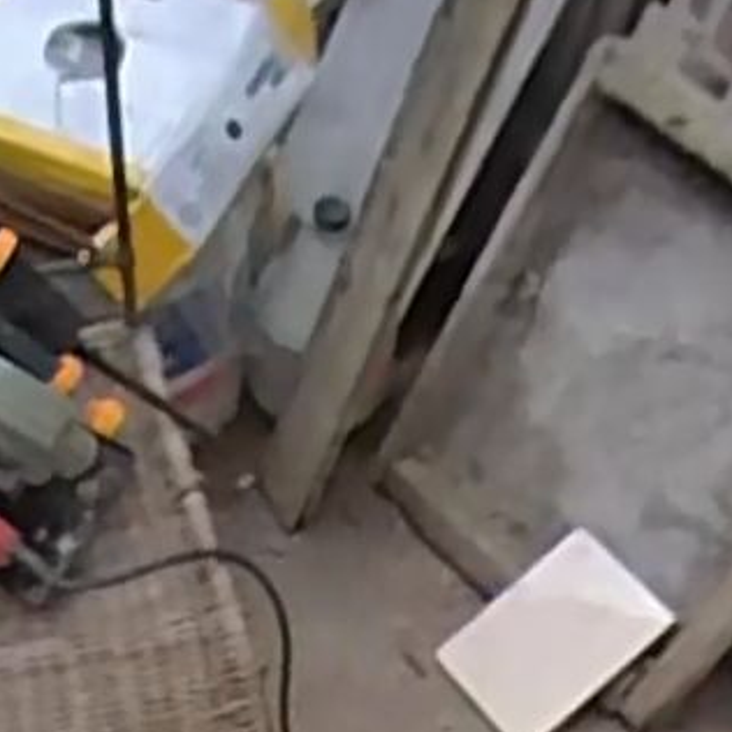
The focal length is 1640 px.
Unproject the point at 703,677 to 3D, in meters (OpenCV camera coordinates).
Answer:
(0.326, 0.304, 1.620)

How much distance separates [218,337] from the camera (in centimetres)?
169.1

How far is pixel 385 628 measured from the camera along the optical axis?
5.841 ft

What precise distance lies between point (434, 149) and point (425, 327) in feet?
2.152

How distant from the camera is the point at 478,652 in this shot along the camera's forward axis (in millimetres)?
1699

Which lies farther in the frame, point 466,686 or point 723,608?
point 466,686

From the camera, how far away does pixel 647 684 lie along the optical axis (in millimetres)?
1626

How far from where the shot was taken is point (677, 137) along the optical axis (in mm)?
1702

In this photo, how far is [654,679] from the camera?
5.324ft

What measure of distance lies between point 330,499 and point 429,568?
150 mm

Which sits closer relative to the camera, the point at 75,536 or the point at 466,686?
the point at 75,536

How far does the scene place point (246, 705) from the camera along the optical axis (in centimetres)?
116.5

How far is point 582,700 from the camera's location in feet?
5.404

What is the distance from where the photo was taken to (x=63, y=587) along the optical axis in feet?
3.753

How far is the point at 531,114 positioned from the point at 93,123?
59.4 centimetres

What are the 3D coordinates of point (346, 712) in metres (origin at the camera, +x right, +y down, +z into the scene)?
(-0.020, 0.357, 1.677)

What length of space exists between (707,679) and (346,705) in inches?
14.14

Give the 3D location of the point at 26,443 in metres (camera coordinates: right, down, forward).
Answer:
(-0.236, 0.054, 1.123)

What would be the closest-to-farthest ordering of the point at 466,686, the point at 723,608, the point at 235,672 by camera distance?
the point at 235,672
the point at 723,608
the point at 466,686

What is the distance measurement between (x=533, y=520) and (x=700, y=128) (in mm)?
421

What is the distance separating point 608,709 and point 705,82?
0.626 metres

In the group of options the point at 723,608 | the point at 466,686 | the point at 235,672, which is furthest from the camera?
the point at 466,686
